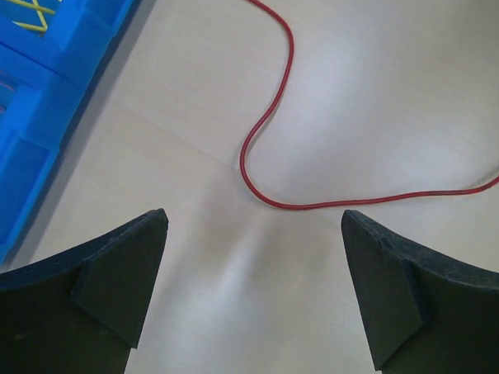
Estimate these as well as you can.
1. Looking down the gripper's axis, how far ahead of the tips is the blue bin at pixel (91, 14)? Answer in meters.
0.115
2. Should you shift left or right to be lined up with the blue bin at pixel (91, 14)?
left
